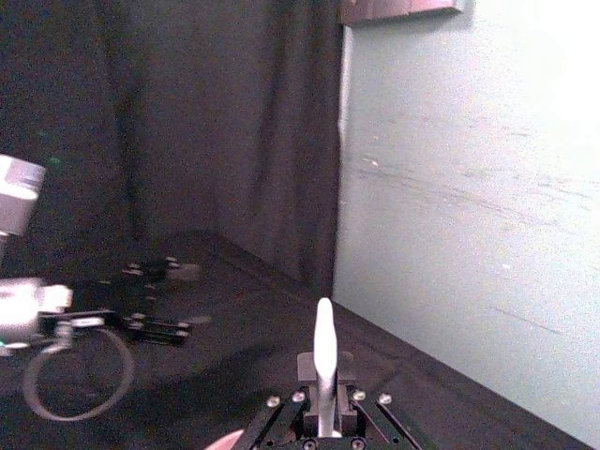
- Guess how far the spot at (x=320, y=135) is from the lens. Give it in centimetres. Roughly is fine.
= 89
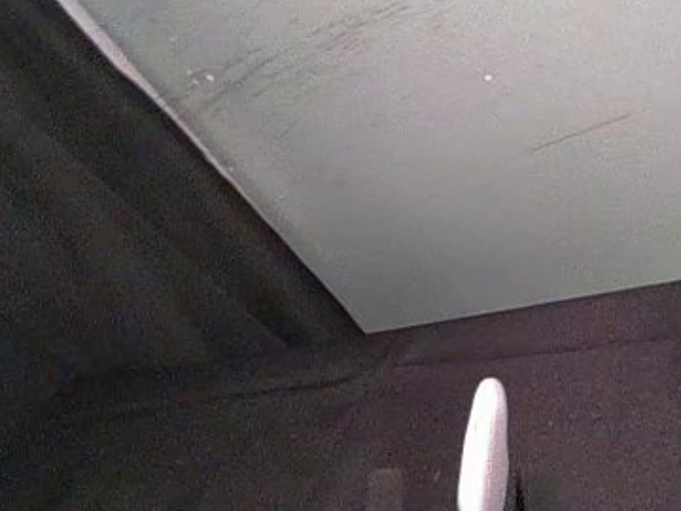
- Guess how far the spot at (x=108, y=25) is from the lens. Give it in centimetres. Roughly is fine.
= 92
